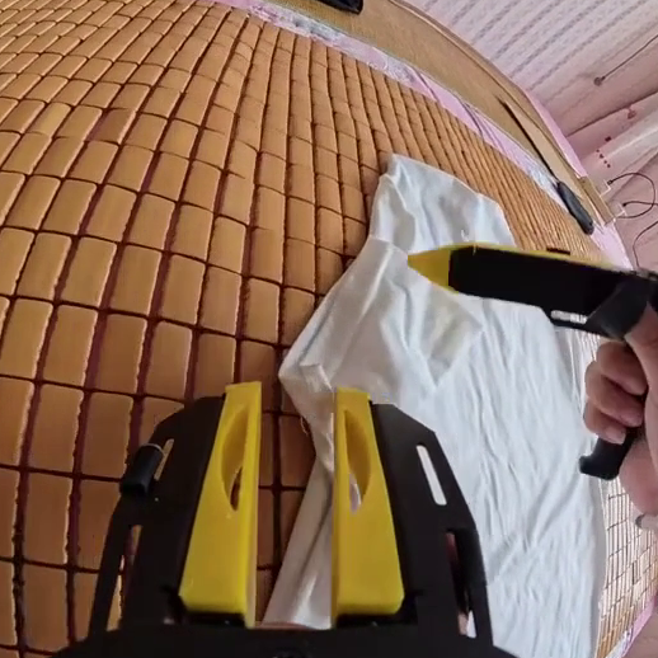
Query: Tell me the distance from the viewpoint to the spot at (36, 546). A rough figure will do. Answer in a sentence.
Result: The camera sees the spot at (36, 546) at a depth of 10 cm.
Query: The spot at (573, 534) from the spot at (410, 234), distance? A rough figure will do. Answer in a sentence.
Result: The real-world distance between the spot at (573, 534) and the spot at (410, 234) is approximately 36 cm.
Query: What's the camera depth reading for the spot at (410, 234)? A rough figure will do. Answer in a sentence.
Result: The distance between the lens and the spot at (410, 234) is 32 cm.
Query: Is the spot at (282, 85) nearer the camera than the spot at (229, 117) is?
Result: no
